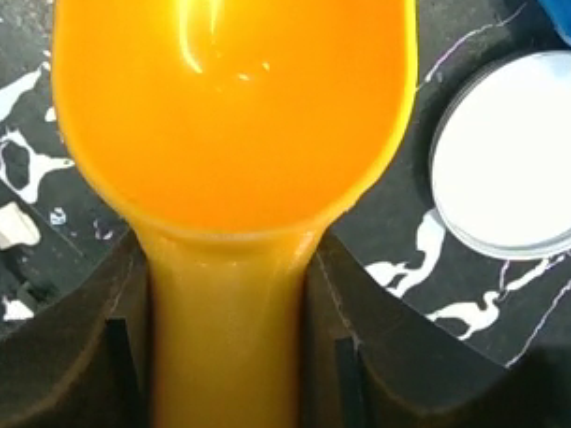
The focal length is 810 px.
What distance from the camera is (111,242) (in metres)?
0.30

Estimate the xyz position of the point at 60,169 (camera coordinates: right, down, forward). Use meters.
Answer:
(-0.080, -0.016, 0.285)

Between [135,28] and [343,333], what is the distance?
0.07 m

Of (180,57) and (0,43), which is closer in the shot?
(180,57)

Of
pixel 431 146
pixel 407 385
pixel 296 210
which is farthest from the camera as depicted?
pixel 431 146

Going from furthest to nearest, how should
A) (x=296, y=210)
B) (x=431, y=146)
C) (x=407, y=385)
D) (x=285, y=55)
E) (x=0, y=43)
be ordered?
1. (x=431, y=146)
2. (x=0, y=43)
3. (x=285, y=55)
4. (x=296, y=210)
5. (x=407, y=385)

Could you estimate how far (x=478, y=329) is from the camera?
1.161ft

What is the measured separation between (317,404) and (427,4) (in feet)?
0.66

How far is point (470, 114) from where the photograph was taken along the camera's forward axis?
299 mm

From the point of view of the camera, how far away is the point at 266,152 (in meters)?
0.13

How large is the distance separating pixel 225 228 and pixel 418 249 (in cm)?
22.1

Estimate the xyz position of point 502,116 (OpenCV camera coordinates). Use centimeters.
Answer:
(8.0, -3.6, 30.3)

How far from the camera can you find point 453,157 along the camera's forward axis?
0.31m

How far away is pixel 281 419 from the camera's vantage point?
11.8cm

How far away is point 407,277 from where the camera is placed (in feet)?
1.10

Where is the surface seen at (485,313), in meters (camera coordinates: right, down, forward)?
(0.083, 0.041, 0.350)

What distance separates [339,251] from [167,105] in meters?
0.04

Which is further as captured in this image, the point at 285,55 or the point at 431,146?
the point at 431,146

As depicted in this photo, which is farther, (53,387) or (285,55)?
(285,55)

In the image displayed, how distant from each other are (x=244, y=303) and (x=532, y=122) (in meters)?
0.22

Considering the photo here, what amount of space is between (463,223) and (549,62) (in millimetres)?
69

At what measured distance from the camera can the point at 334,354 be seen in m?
0.09

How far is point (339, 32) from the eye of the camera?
0.456 ft
